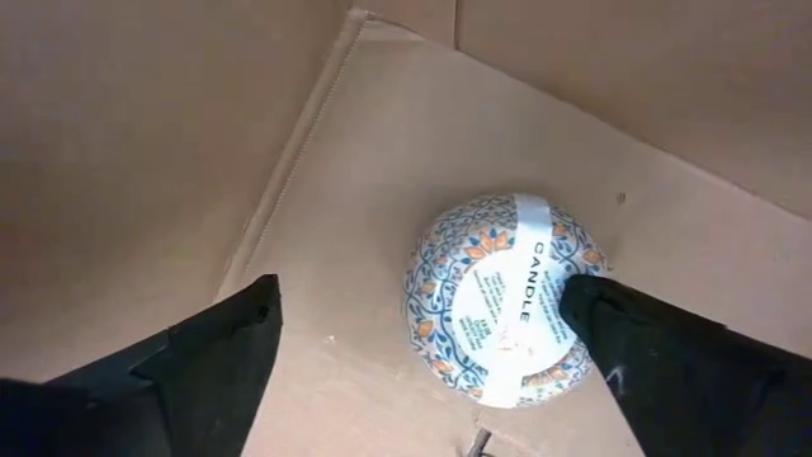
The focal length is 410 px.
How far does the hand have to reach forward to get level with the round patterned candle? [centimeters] 1.4 cm
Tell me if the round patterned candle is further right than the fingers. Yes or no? yes
